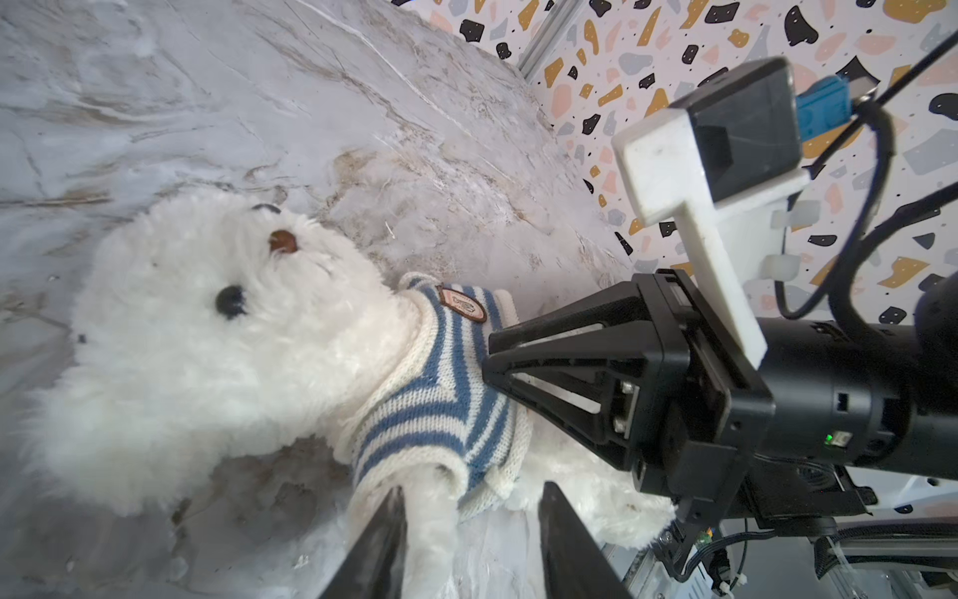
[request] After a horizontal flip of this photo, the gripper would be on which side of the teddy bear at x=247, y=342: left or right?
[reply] Left.
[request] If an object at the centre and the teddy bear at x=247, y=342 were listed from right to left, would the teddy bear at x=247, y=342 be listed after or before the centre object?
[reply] After.
